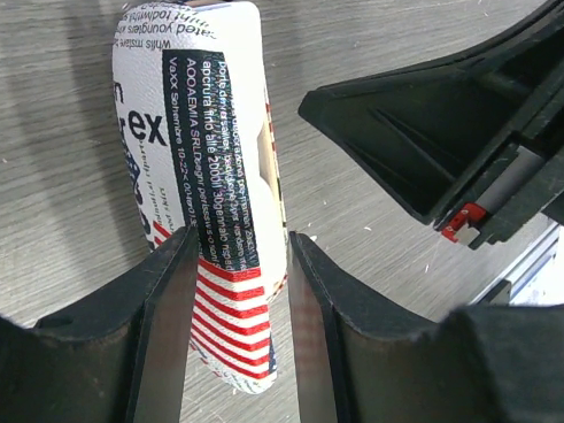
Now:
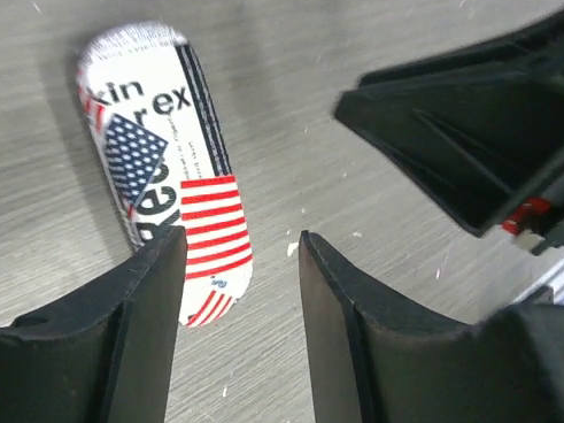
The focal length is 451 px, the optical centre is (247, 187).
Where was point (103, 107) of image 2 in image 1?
hidden
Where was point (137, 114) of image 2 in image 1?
hidden
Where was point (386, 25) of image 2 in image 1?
[417, 15]
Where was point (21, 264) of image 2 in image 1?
[42, 255]
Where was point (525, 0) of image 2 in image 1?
[527, 5]
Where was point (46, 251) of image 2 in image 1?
[71, 240]
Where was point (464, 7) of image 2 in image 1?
[481, 5]
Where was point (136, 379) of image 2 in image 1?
on the gripper
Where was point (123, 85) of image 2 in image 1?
hidden
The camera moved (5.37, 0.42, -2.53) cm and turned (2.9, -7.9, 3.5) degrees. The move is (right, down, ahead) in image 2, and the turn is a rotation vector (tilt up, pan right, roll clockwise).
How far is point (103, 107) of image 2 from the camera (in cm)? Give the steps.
Match in image 1: hidden, so can't triangulate
Depth by eye ~ 19.4 cm
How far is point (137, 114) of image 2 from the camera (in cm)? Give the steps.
Match in image 1: hidden, so can't triangulate
Depth by eye ~ 19.8 cm
